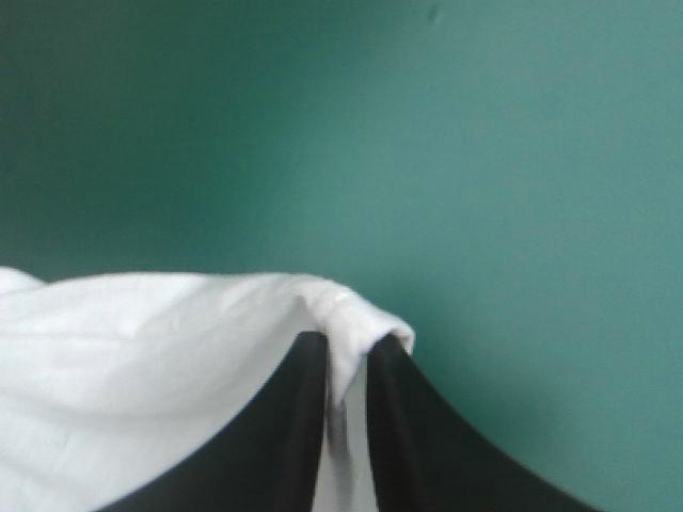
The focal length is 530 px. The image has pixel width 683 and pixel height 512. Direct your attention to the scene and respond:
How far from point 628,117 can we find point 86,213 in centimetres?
19.7

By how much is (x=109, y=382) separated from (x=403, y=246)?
0.106 metres

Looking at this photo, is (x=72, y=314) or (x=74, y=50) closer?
(x=72, y=314)

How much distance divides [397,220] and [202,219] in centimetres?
7.1

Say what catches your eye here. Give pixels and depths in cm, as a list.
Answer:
- T-shirt (129, 364): 16.8 cm

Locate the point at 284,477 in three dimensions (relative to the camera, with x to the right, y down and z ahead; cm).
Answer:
(-0.7, 3.0, 6.6)

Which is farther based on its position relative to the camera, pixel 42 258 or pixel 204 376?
pixel 42 258

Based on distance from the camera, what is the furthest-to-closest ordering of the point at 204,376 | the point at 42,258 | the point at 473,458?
the point at 42,258, the point at 204,376, the point at 473,458

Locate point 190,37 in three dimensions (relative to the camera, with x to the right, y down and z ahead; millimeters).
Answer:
(-58, -76, 207)

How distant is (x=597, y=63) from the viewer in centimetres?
18.9

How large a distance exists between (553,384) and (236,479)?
13.5cm

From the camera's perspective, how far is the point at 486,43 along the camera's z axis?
19.4 cm

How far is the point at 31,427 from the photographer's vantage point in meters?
0.170

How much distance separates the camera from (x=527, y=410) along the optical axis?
171 mm

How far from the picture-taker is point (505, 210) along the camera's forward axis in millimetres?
183

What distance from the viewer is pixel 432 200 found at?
7.32 inches

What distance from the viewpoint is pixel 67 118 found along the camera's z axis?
20.6cm

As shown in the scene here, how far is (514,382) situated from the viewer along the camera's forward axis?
172mm
